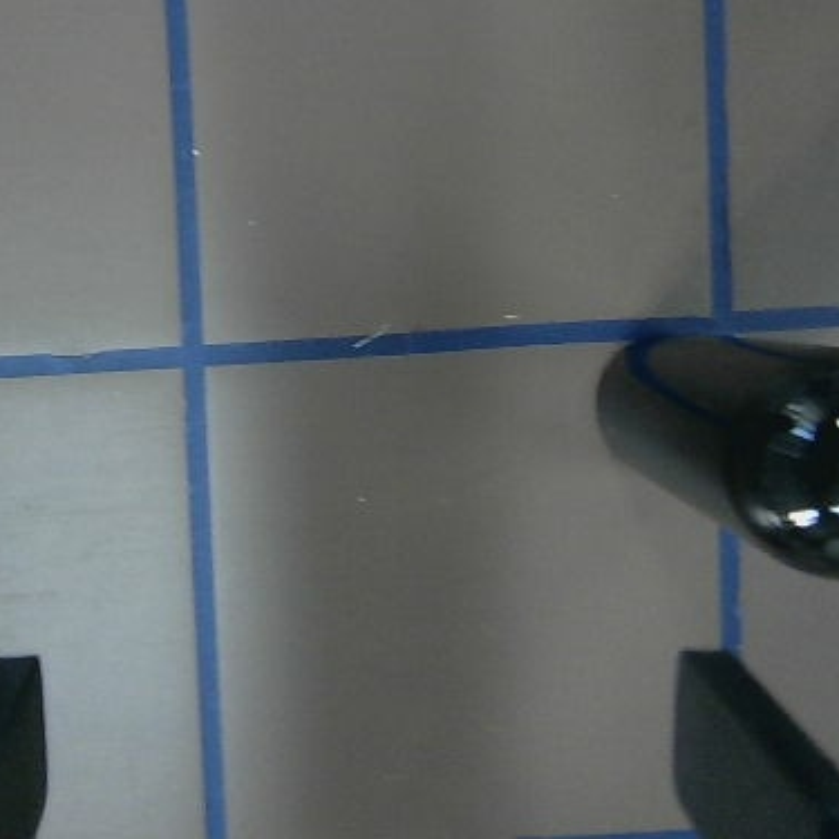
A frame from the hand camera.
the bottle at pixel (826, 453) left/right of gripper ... right
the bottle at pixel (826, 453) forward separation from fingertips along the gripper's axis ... 145 mm
